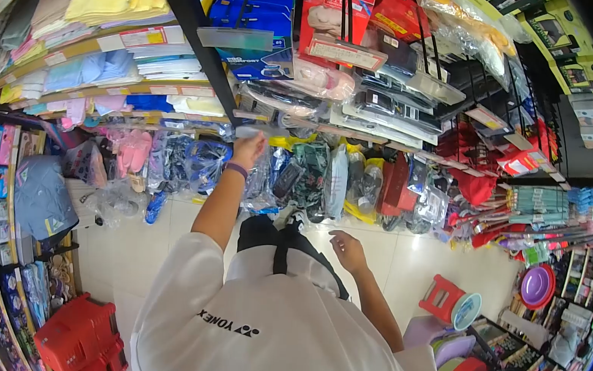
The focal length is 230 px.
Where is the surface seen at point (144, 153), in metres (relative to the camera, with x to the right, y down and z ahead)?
(-0.844, -0.193, 1.095)

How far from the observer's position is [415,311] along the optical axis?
1.621 metres

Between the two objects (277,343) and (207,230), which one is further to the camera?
(207,230)

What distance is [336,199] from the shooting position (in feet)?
3.558

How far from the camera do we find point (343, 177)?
1.063 m

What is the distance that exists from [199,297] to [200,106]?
57.1 cm

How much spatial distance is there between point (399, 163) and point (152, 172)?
4.394 feet

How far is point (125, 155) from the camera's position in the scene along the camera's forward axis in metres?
1.105

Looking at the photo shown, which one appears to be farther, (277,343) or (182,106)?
(182,106)

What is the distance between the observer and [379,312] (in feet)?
1.411

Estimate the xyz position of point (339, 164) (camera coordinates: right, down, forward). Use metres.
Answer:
(0.193, -0.095, 1.033)

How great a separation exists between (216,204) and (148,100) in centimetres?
45.8

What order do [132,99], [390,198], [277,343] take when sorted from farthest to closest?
[390,198], [132,99], [277,343]

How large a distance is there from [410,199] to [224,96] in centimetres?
90.2

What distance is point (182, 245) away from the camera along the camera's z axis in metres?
0.347

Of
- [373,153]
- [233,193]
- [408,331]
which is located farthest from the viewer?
[408,331]

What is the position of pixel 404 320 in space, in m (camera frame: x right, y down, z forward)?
(1.022, 1.194, 1.698)

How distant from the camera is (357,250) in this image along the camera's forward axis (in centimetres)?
55.3

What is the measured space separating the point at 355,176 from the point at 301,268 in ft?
2.324

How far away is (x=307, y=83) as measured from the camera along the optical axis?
0.511 m

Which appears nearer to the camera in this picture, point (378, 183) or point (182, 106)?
point (182, 106)

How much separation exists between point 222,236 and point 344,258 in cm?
30.7

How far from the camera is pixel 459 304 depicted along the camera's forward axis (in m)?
1.241
